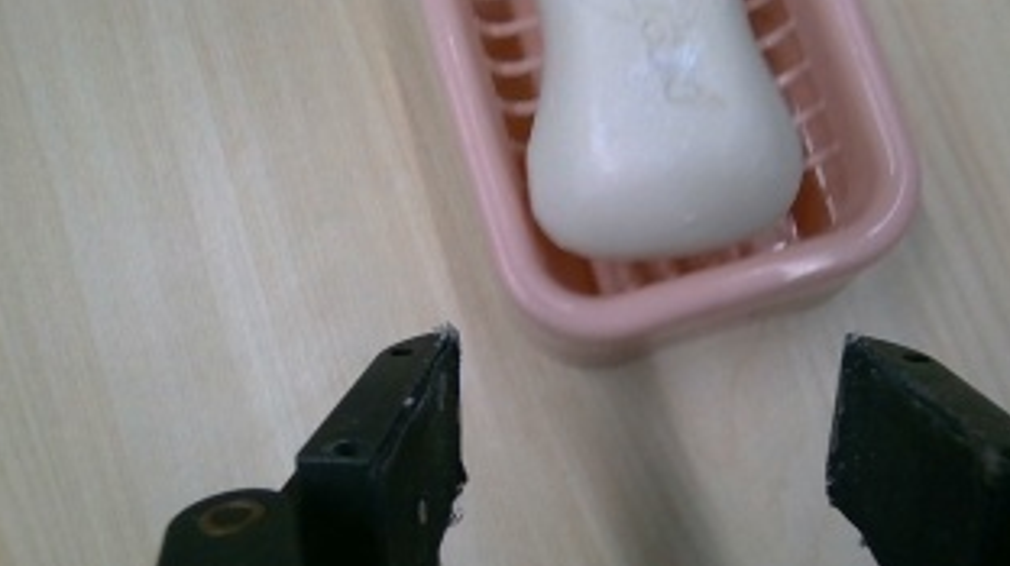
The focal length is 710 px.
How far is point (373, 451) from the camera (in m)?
0.069
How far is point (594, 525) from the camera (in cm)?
15.8
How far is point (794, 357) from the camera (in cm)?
16.3
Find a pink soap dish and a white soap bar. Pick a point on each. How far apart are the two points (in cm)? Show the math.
Pink soap dish: at (606, 305), depth ≈ 13.2 cm
White soap bar: at (668, 147), depth ≈ 12.1 cm
Difference across the image ≈ 2.9 cm
Depth difference = 13.2 - 12.1 = 1.1 cm
Distance = sqrt(difference across the image^2 + depth difference^2) = sqrt(2.9^2 + 1.1^2) = 3.1 cm
